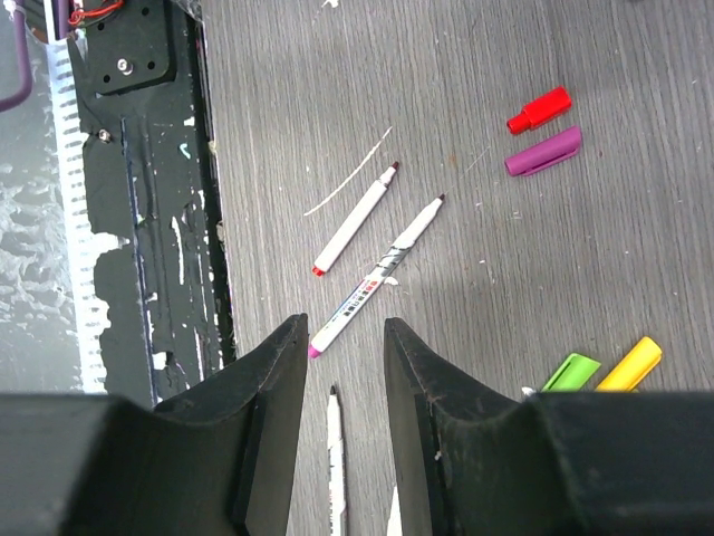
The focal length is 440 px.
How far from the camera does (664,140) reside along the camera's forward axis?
23.8 centimetres

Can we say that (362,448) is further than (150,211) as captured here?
No

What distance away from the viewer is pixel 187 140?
0.32 meters

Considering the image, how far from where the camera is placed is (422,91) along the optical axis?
27.3 cm

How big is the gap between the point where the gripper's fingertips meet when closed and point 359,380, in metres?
0.15

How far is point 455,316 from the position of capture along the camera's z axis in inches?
10.60

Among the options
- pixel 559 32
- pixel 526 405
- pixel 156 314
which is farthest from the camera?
pixel 156 314

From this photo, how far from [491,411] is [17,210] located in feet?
1.43

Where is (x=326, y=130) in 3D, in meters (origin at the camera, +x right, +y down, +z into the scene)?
(-0.016, -0.095, 0.290)

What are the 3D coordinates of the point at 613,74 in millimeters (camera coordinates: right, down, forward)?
(148, -112, 244)

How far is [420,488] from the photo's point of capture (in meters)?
0.07

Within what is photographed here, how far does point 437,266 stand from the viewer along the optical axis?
27.2 centimetres

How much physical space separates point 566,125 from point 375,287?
14.6 cm

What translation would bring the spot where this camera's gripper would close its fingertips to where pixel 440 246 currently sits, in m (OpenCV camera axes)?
(0.057, -0.034, 0.122)

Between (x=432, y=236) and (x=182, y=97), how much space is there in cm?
20.8

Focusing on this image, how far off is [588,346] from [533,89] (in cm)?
15.3

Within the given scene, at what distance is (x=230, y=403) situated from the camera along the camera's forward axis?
7.6 centimetres

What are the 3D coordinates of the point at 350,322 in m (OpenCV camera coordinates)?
(0.000, 0.032, 0.287)

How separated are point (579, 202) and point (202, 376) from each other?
0.898 ft

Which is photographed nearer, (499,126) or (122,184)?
(499,126)

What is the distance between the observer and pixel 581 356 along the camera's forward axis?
24.3cm

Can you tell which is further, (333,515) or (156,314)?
(156,314)

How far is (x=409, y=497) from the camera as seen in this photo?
85 mm

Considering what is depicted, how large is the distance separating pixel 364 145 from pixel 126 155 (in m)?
0.18

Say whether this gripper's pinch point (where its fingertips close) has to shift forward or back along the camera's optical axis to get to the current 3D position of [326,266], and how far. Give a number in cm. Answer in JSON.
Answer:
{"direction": "forward", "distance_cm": 13.6}

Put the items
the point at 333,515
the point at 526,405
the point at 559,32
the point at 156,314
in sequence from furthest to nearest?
the point at 156,314 > the point at 333,515 > the point at 559,32 > the point at 526,405

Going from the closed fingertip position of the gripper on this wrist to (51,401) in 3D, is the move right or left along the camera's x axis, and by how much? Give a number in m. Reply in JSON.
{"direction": "left", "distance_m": 0.022}
